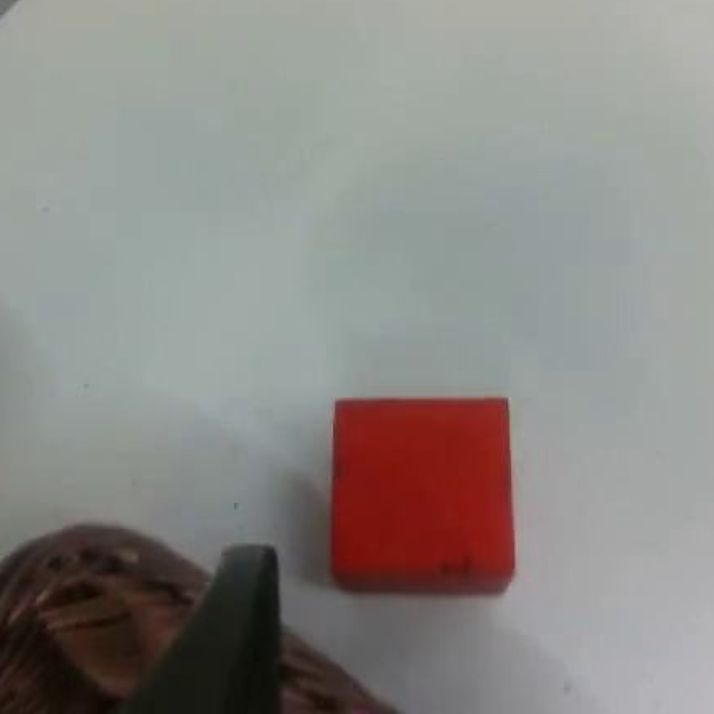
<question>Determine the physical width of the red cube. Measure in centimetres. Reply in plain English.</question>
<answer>The width across the red cube works out to 4.8 centimetres.</answer>
